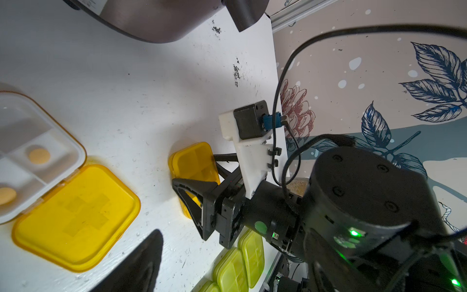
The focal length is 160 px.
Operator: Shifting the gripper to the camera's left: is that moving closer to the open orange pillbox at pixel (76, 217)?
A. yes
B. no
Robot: A.
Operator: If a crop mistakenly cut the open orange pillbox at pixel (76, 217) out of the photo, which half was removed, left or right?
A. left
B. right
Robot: A.
